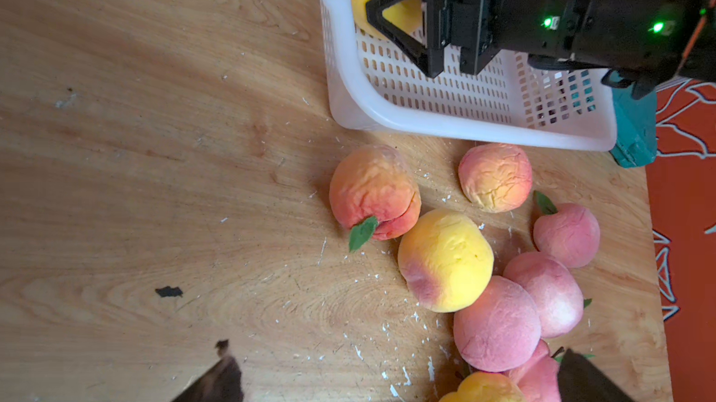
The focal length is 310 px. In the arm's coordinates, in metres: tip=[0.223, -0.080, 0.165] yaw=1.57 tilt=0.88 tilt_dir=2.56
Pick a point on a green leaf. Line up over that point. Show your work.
Green leaf: pixel (361, 233)
Where the gripper would land: (270, 317)
Offset right in the image ≈ 0.052 m
Offset up in the image ≈ 0.057 m
Image right, in the arm's axes = (cos(yaw), sin(yaw)) = (cos(1.57), sin(1.57)) = (0.001, 1.000)
Image up, in the arm's axes = (-sin(yaw), cos(yaw)) = (-1.000, 0.001)
Move = offset right × image right + offset up × image up = 0.052 × (0.001, 1.000) + 0.057 × (-1.000, 0.001) = (-0.057, 0.052) m
Goal = tip + move = (0.223, -0.080) + (-0.057, 0.052) = (0.166, -0.028) m
Length of the move = √((-0.057)² + 0.052²) = 0.077 m
Lined up to begin with (within 0.02 m)? 0.077 ≥ 0.02, so no
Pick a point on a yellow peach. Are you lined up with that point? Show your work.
Yellow peach: pixel (446, 253)
Where the gripper would land: (270, 317)
Offset right in the image ≈ 0.108 m
Offset up in the image ≈ 0.042 m
Image right, in the arm's axes = (cos(yaw), sin(yaw)) = (cos(1.57), sin(1.57)) = (0.001, 1.000)
Image up, in the arm's axes = (-sin(yaw), cos(yaw)) = (-1.000, 0.001)
Move = offset right × image right + offset up × image up = 0.108 × (0.001, 1.000) + 0.042 × (-1.000, 0.001) = (-0.042, 0.108) m
Goal = tip + move = (0.223, -0.080) + (-0.042, 0.108) = (0.181, 0.028) m
Length of the move = √((-0.042)² + 0.108²) = 0.116 m
Lined up (within 0.02 m)? 0.116 ≥ 0.02, so no
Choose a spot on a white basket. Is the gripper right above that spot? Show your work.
White basket: pixel (516, 103)
Where the gripper would land: (270, 317)
Offset right in the image ≈ 0.298 m
Offset up in the image ≈ 0.241 m
Image right, in the arm's axes = (cos(yaw), sin(yaw)) = (cos(1.57), sin(1.57)) = (0.001, 1.000)
Image up, in the arm's axes = (-sin(yaw), cos(yaw)) = (-1.000, 0.001)
Move = offset right × image right + offset up × image up = 0.298 × (0.001, 1.000) + 0.241 × (-1.000, 0.001) = (-0.241, 0.298) m
Goal = tip + move = (0.223, -0.080) + (-0.241, 0.298) = (-0.018, 0.218) m
Length of the move = √((-0.241)² + 0.298²) = 0.383 m
Lined up (within 0.02 m)? 0.383 ≥ 0.02, so no
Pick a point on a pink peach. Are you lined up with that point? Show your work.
Pink peach: pixel (534, 270)
Where the gripper would land: (270, 317)
Offset right in the image ≈ 0.239 m
Offset up in the image ≈ 0.032 m
Image right, in the arm's axes = (cos(yaw), sin(yaw)) = (cos(1.57), sin(1.57)) = (0.001, 1.000)
Image up, in the arm's axes = (-sin(yaw), cos(yaw)) = (-1.000, 0.001)
Move = offset right × image right + offset up × image up = 0.239 × (0.001, 1.000) + 0.032 × (-1.000, 0.001) = (-0.032, 0.239) m
Goal = tip + move = (0.223, -0.080) + (-0.032, 0.239) = (0.191, 0.159) m
Length of the move = √((-0.032)² + 0.239²) = 0.241 m
Lined up (within 0.02 m)? 0.241 ≥ 0.02, so no
